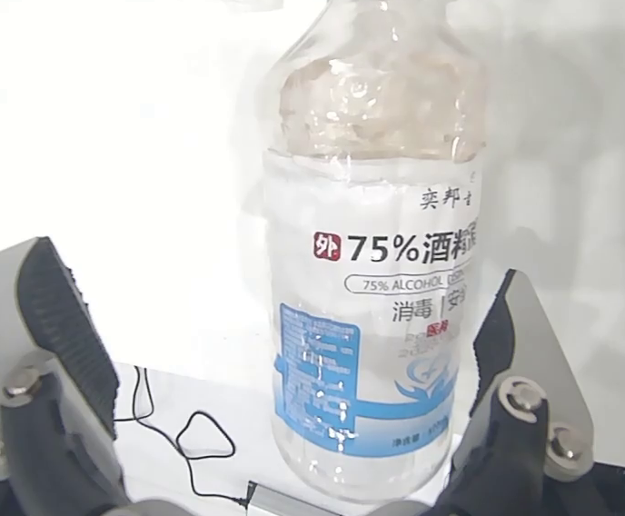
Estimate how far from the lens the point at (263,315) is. approximately 20.4 centimeters
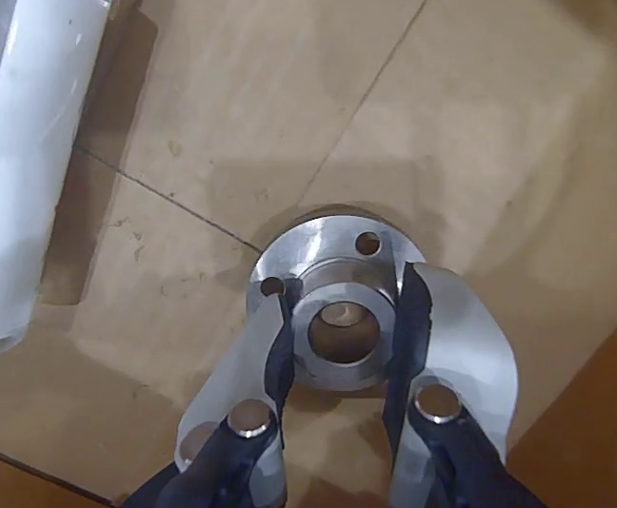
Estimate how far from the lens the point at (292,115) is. approximately 13.0 centimeters
